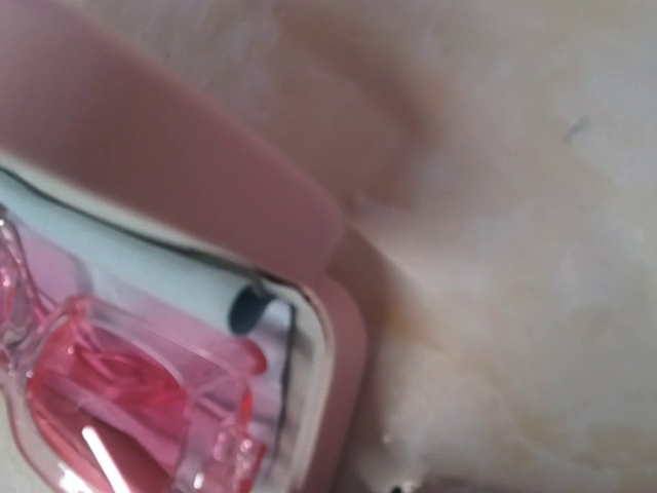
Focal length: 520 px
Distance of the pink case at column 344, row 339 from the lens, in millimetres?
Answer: approx. 95 millimetres
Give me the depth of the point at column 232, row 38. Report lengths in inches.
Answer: approx. 5.1 inches
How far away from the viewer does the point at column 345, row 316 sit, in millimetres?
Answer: approx. 97 millimetres
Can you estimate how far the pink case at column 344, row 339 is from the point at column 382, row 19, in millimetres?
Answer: approx. 67 millimetres
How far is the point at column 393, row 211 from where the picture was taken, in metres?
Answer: approx. 0.101 metres
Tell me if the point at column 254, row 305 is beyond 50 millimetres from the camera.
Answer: yes
